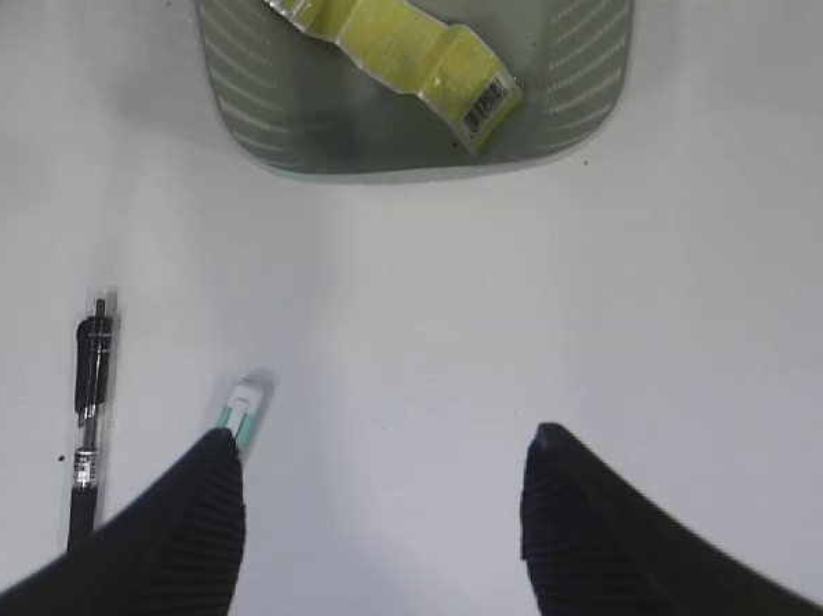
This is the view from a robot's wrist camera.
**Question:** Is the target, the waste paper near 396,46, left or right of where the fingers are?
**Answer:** right

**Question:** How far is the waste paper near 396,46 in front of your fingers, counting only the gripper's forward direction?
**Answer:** around 0.239 metres

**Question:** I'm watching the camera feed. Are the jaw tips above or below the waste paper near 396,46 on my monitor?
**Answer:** below

